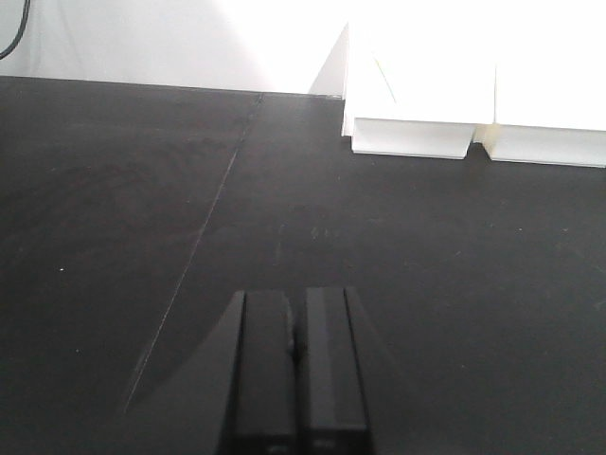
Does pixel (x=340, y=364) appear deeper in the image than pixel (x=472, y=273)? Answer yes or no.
no

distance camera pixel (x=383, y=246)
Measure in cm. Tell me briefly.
Around 39.9 cm.

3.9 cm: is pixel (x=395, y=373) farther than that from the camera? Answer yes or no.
yes

